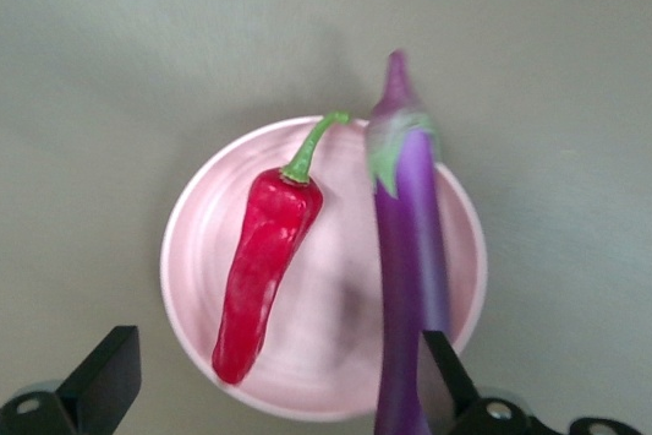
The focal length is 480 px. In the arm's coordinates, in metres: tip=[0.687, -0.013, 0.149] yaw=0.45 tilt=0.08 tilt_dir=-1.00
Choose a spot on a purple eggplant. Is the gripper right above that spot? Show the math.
Purple eggplant: at (410, 259)
Spot straight below the gripper: (289, 256)
Offset right in the image: about 0.065 m
Offset up in the image: about 0.003 m
Image right, in the arm's axes = (cos(yaw), sin(yaw)) = (cos(0.45), sin(0.45)) = (0.900, 0.435)
Image up, in the arm's axes = (-sin(yaw), cos(yaw)) = (-0.435, 0.900)
Move = offset right * image right + offset up * image up = 0.065 * (0.900, 0.435) + 0.003 * (-0.435, 0.900) = (0.057, 0.031) m
Target = tip + move = (0.687, -0.013) + (0.057, 0.031) = (0.744, 0.018) m
Distance to move = sqrt(0.057^2 + 0.031^2) = 0.065 m
Lined up (within 0.02 m)? 0.065 >= 0.02, so no
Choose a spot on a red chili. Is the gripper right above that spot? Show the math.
Red chili: at (263, 268)
Spot straight below the gripper: (289, 256)
Offset right in the image: about -0.015 m
Offset up in the image: about -0.007 m
Image right, in the arm's axes = (cos(yaw), sin(yaw)) = (cos(0.45), sin(0.45)) = (0.900, 0.435)
Image up, in the arm's axes = (-sin(yaw), cos(yaw)) = (-0.435, 0.900)
Move = offset right * image right + offset up * image up = -0.015 * (0.900, 0.435) + (-0.007) * (-0.435, 0.900) = (-0.010, -0.013) m
Target = tip + move = (0.687, -0.013) + (-0.010, -0.013) = (0.677, -0.026) m
Distance to move = sqrt((-0.010)^2 + (-0.013)^2) = 0.016 m
Lined up (within 0.02 m)? 0.016 < 0.02, so yes
